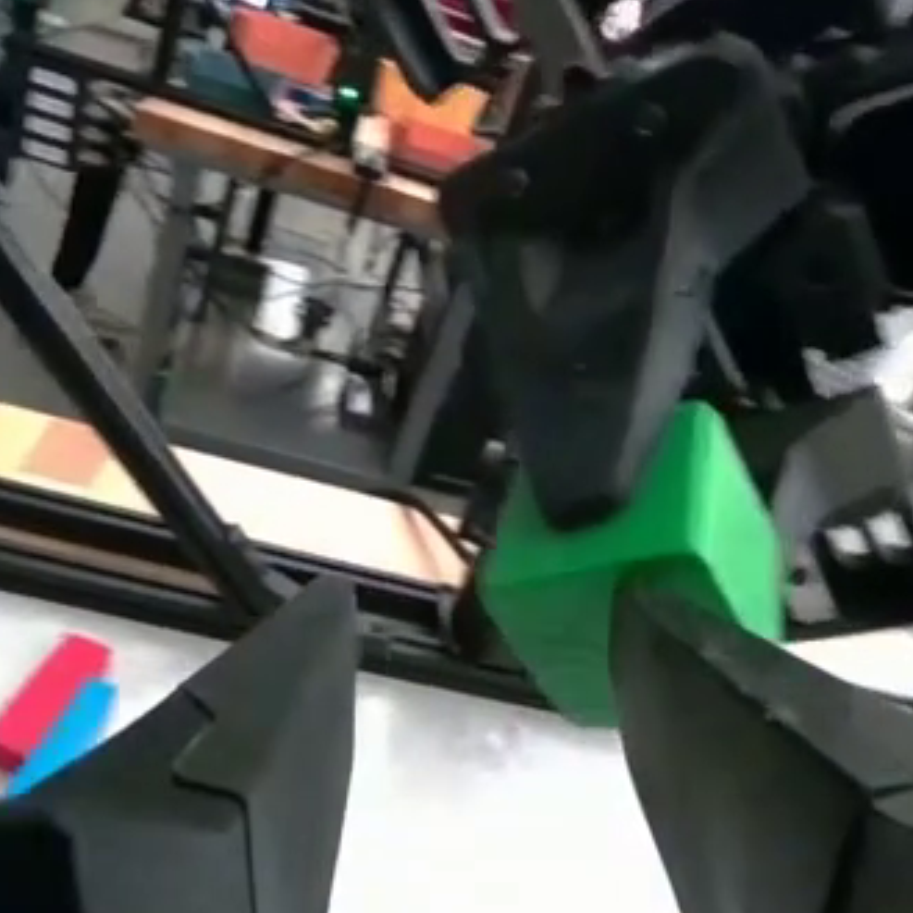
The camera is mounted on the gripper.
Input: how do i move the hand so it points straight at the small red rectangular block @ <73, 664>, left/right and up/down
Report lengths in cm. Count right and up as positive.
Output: (-15.8, -17.8)
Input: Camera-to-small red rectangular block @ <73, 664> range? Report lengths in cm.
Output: 42.4
